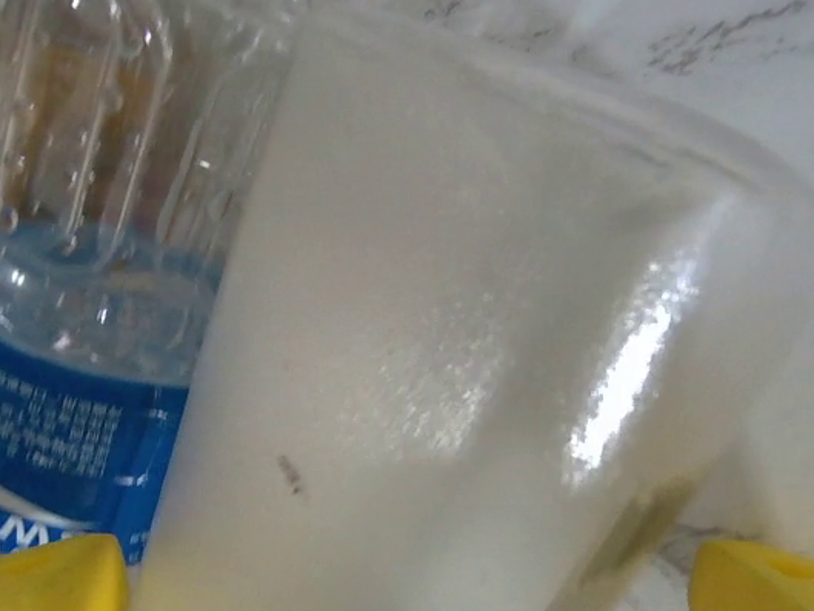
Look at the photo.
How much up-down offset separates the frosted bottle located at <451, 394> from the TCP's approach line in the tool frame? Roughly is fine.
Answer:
0.02 m up
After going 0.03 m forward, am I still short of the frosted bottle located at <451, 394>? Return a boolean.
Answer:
false
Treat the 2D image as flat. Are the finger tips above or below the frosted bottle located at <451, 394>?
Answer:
below
